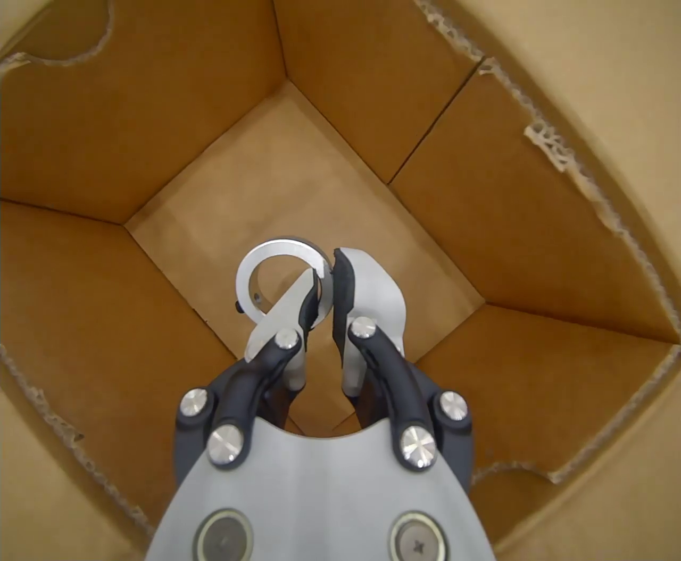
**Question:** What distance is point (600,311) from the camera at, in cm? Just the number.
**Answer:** 12.5

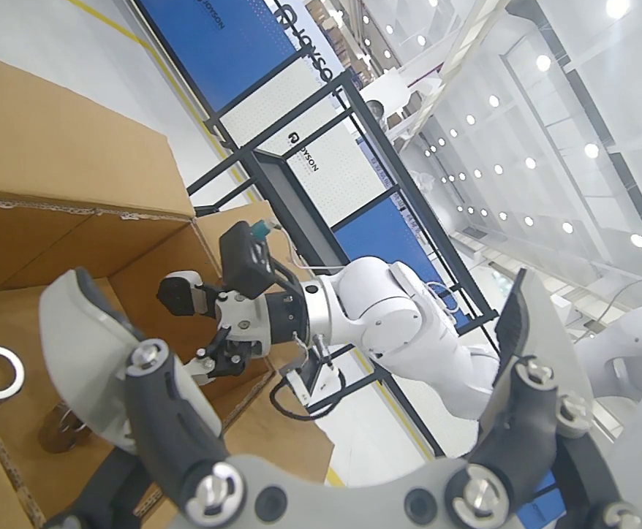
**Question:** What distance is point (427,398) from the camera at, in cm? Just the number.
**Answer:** 320.7

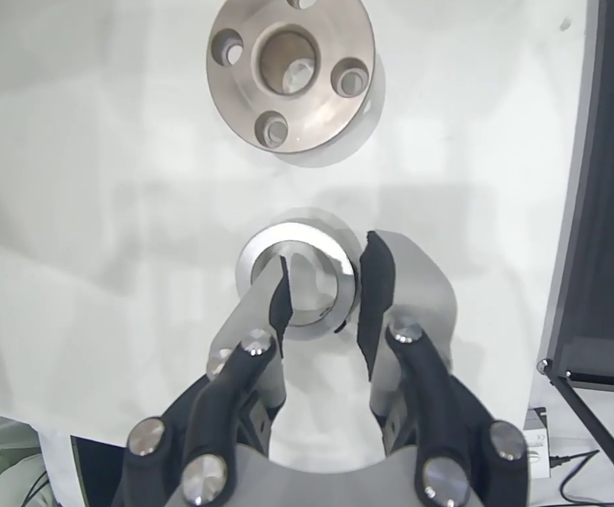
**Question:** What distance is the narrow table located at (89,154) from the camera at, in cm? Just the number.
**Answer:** 15.5

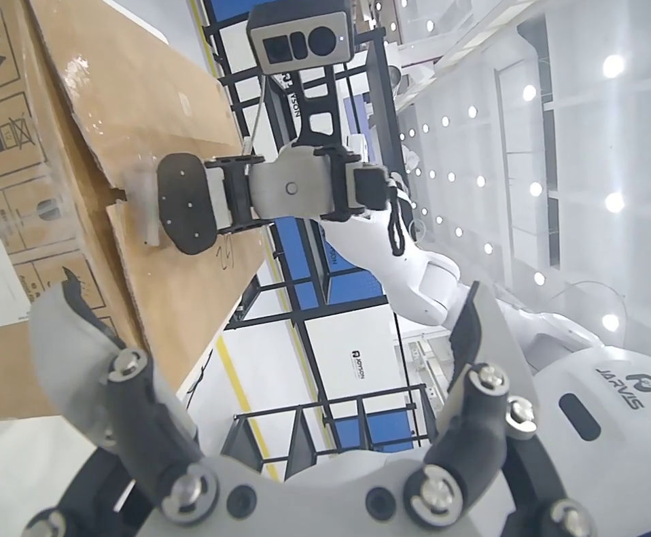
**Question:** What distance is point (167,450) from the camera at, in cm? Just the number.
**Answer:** 6.2

